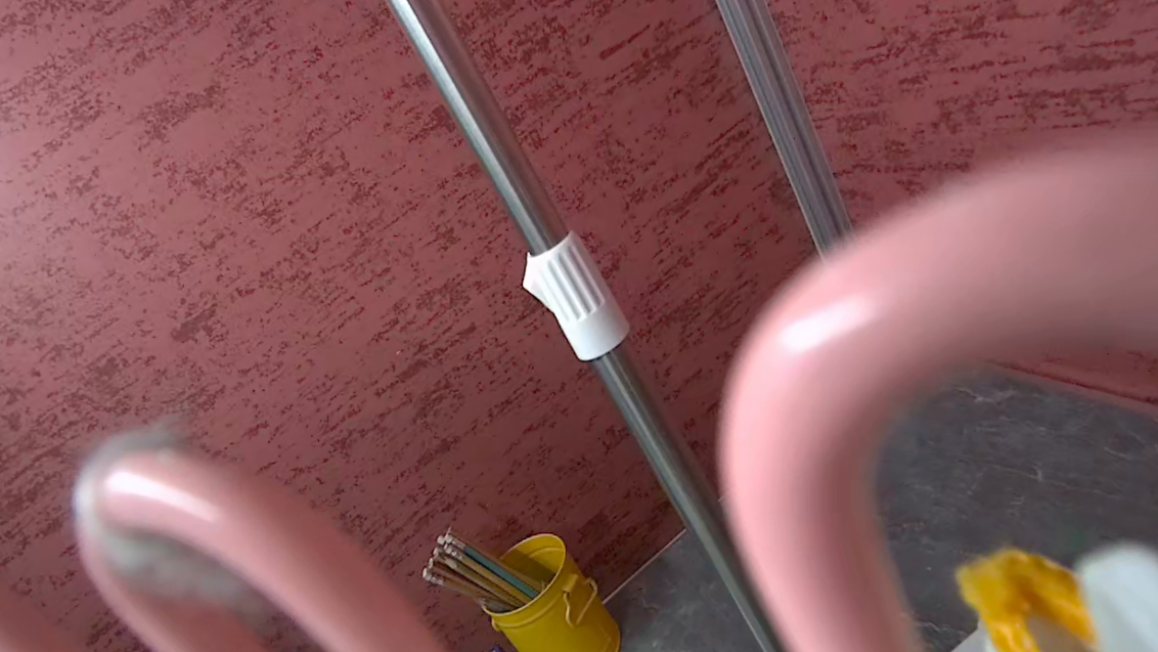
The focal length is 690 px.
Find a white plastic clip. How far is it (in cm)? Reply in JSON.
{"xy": [565, 281], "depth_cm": 30.1}
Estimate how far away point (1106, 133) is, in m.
0.498
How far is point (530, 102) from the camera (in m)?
0.684
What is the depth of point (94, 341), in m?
0.588
